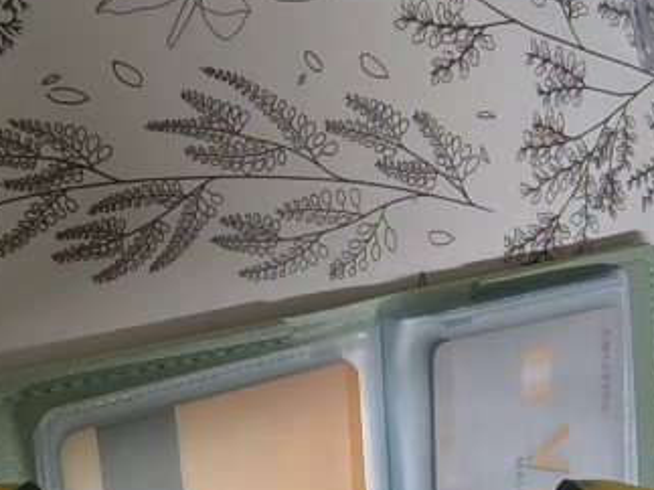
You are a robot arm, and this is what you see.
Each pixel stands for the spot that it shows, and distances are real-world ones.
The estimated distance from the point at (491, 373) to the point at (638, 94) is 8.0 cm.
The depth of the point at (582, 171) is 18.1 cm.
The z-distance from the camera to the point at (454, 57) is 15.9 cm.
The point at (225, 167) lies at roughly 13.4 cm from the camera.
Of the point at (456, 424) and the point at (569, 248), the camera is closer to the point at (456, 424).
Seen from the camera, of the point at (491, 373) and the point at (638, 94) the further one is the point at (638, 94).
